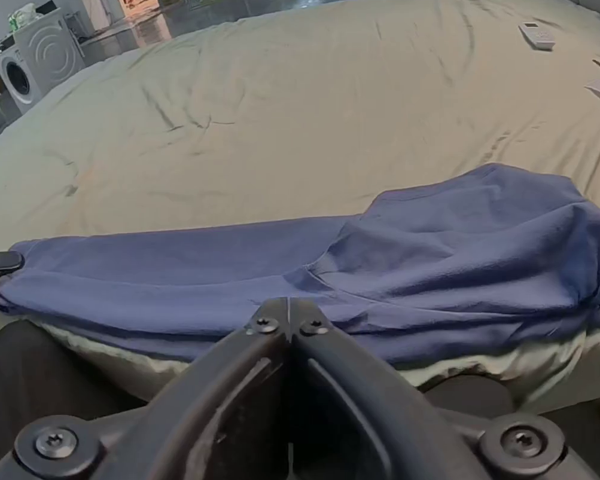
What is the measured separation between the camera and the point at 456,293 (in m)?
0.23

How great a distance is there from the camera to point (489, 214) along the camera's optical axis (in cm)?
25.5

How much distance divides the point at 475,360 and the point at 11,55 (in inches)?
127.68

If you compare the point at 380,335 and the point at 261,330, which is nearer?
the point at 261,330

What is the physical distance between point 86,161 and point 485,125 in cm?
65.4

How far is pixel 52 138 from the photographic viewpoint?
26.82 inches

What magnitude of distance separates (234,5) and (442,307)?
16.249 ft

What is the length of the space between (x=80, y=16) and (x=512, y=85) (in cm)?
854.2

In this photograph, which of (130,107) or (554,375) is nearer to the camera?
(554,375)

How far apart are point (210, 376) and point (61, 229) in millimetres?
470

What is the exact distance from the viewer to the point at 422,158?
35.8cm

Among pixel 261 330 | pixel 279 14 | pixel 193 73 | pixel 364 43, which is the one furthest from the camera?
pixel 279 14

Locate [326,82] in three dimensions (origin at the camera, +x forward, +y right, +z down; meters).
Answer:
(0.525, 0.047, -0.263)

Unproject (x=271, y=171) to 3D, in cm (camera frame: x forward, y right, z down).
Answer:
(40.2, -3.4, -8.2)

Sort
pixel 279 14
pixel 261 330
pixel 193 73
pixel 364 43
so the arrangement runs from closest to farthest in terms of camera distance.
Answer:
1. pixel 261 330
2. pixel 364 43
3. pixel 193 73
4. pixel 279 14

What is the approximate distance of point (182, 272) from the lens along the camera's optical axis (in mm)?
313

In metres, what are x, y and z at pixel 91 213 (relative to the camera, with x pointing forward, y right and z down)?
(0.425, -0.296, -0.024)

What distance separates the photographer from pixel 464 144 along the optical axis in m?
0.35

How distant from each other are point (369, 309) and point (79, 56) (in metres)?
3.30

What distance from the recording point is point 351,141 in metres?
0.41

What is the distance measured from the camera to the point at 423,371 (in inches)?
8.80

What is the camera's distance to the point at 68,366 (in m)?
0.32
